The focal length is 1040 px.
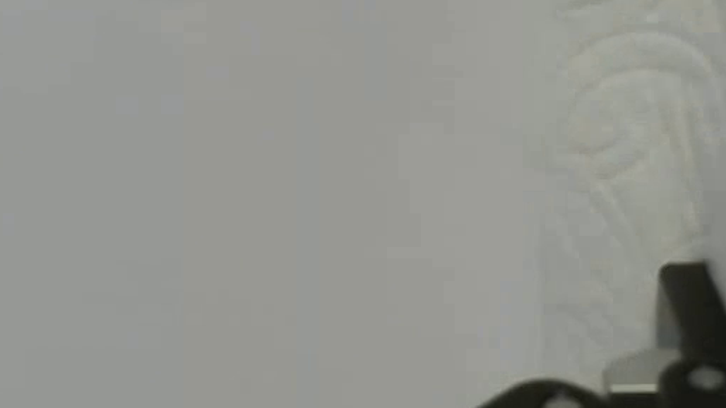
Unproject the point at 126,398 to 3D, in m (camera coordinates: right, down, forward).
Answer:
(-0.047, 0.040, 0.220)

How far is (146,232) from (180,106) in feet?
0.09

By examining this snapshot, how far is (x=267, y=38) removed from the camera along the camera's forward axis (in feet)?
0.61

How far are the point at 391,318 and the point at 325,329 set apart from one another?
13mm

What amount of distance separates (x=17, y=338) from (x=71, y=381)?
14 millimetres

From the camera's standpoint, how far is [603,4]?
0.527ft

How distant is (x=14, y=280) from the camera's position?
0.21m

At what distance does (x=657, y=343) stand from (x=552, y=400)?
0.05 m

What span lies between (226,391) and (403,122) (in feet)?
0.23

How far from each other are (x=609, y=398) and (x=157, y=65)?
0.337 ft

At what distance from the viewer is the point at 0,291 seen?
211 mm

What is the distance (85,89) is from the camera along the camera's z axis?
0.630 feet

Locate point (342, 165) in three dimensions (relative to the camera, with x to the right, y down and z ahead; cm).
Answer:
(-0.3, -0.7, 19.5)

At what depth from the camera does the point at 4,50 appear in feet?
0.62

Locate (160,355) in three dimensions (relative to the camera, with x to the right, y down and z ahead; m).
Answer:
(-0.039, 0.030, 0.215)

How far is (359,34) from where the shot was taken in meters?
0.18

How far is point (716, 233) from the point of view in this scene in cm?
15.2

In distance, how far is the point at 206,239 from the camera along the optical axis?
0.20m
